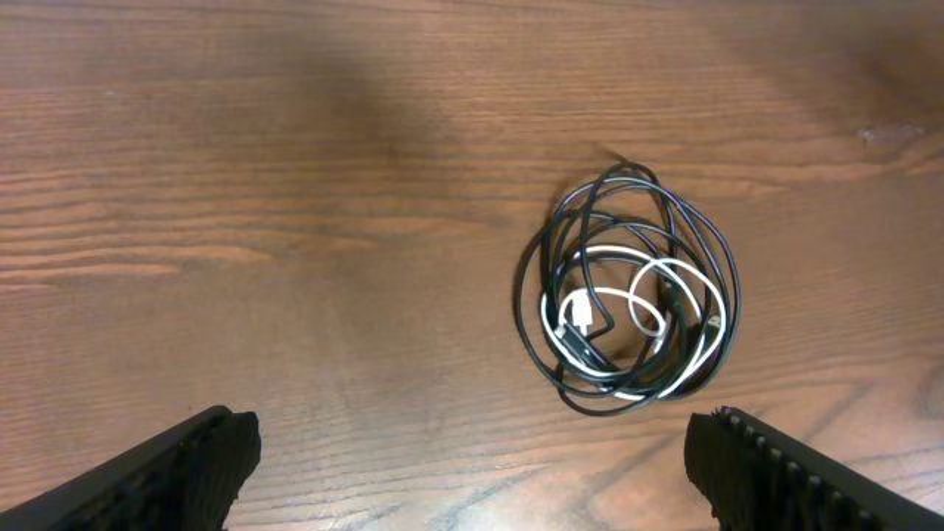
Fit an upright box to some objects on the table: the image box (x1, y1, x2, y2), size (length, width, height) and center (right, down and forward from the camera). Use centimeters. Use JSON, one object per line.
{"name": "black cable", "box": [513, 159, 742, 416], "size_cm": [19.5, 17.5, 3.0], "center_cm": [12.8, 1.9, 37.1]}

